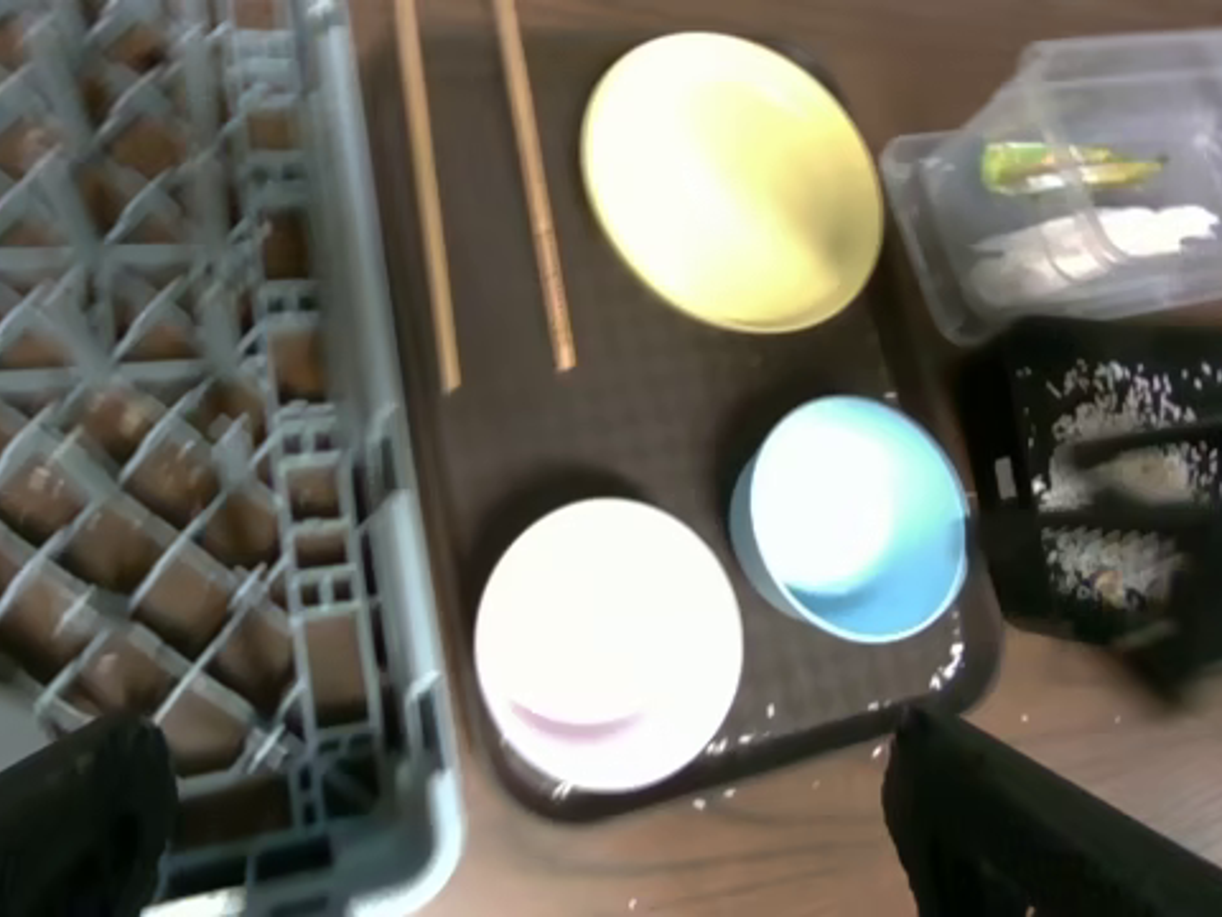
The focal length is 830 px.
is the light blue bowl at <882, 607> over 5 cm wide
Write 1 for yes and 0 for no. 1
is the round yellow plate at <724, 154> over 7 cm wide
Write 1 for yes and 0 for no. 1
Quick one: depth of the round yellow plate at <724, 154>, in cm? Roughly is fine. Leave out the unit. 48
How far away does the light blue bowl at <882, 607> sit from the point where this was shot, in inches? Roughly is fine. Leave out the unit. 16
